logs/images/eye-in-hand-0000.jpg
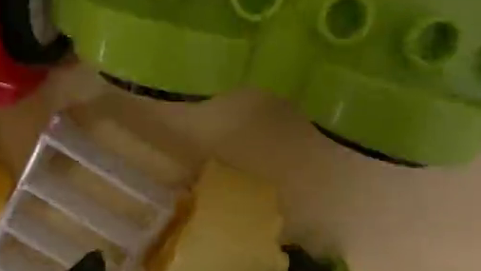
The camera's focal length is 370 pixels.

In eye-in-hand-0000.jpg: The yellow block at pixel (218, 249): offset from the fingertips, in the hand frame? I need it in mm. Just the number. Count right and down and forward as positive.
+5, -12, -6
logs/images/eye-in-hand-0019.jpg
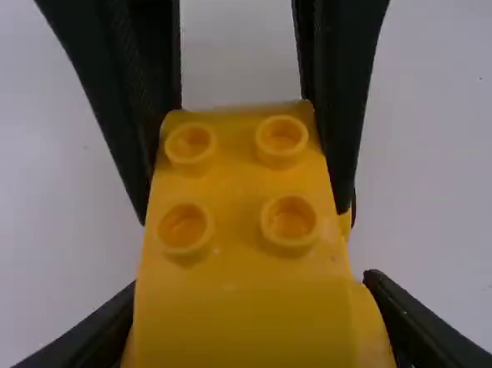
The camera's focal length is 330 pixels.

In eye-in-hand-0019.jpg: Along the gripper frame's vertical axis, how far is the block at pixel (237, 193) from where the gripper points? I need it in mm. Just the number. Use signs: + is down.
-40
